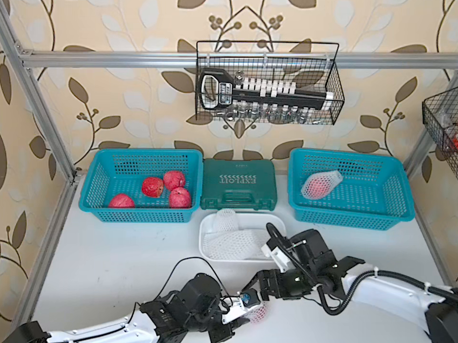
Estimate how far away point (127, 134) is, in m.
1.15
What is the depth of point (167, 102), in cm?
104.6
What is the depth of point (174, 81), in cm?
100.4
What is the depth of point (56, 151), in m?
1.18
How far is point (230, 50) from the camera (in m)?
0.93
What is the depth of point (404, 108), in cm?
106.4
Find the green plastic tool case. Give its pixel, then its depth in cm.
(227, 184), 114.0 cm
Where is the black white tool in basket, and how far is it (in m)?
(246, 97), 0.859 m
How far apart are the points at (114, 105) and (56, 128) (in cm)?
22.3
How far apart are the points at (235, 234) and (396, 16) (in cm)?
66.9
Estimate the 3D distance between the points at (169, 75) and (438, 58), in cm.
72.3
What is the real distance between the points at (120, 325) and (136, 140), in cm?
74.5
